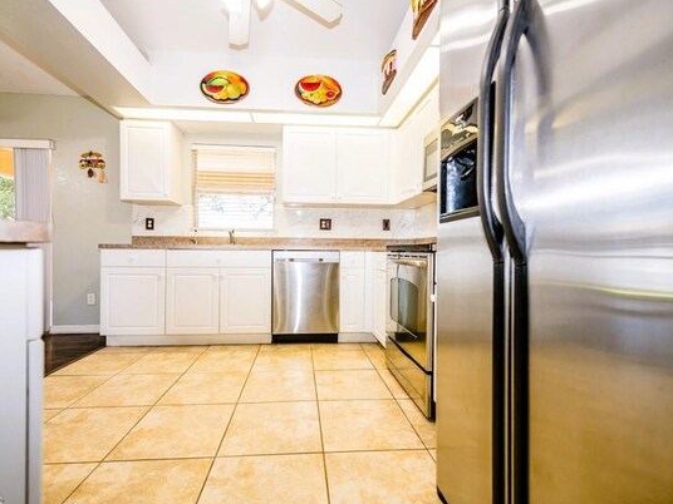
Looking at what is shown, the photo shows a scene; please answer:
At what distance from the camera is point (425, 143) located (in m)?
2.48

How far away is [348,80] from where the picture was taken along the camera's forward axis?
3.10 meters

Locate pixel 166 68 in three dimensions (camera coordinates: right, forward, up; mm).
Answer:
(-1559, 2857, 1678)

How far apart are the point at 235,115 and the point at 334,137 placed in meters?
1.01

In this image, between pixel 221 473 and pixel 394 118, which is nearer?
pixel 221 473

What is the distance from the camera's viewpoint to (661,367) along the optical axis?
465mm

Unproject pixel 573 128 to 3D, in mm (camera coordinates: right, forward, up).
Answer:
(411, 590, 217)

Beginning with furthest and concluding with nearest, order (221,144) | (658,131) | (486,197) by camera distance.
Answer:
(221,144) > (486,197) > (658,131)

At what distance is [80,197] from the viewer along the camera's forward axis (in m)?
3.41

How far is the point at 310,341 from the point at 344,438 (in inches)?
63.2

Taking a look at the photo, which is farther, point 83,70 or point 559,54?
point 83,70

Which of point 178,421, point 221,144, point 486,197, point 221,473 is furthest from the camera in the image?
point 221,144

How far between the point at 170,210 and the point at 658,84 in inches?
150

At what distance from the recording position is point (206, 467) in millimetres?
1309

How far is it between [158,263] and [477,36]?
292 centimetres

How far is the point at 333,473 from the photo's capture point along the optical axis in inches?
51.4

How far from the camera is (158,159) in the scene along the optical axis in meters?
3.15

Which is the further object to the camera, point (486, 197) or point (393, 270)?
point (393, 270)

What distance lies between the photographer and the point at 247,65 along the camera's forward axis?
296cm

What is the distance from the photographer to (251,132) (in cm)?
357

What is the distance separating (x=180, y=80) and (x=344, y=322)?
2.73m

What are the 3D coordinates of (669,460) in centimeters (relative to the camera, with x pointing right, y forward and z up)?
(44, 45, -28)

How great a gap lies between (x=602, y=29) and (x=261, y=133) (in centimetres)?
347
